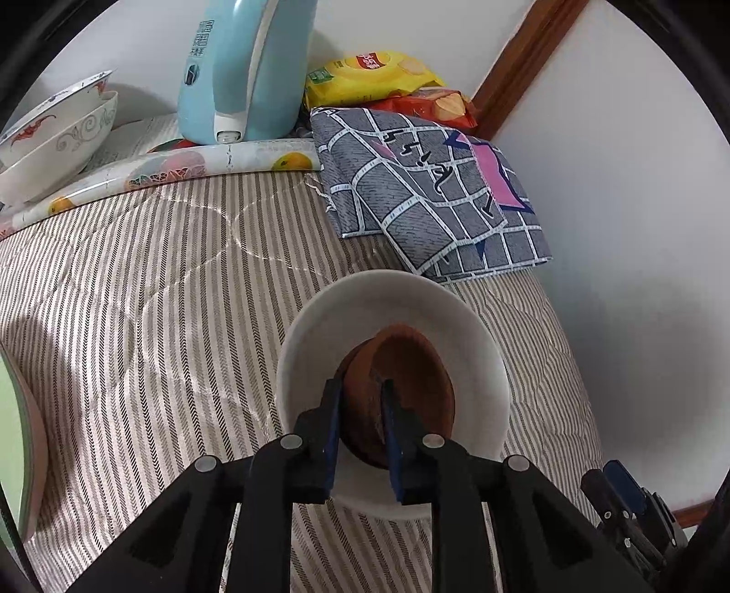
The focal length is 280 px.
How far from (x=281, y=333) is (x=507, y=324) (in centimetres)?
20.8

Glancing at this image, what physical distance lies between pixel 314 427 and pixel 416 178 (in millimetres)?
219

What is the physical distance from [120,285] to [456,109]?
0.370 m

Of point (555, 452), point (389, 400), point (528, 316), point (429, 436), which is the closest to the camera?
point (429, 436)

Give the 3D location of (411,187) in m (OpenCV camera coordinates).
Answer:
(0.037, -0.094, 0.185)

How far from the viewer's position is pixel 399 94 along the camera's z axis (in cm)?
26.1

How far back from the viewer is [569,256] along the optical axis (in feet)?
1.172

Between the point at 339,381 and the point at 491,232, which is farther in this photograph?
the point at 491,232

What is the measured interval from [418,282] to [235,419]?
0.419ft

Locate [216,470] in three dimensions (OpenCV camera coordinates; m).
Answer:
(-0.040, 0.043, 0.062)

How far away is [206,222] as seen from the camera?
188mm

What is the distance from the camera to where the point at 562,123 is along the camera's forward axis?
0.286m

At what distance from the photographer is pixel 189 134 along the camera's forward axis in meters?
0.203

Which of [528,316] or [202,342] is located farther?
[528,316]

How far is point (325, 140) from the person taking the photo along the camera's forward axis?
0.647 feet

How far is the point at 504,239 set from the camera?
0.911 feet

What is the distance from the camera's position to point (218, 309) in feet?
0.537

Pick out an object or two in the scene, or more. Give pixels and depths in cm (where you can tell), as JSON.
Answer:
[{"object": "blue kettle", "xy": [237, 68]}, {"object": "brown bowl", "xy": [410, 378], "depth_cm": 13.4}]
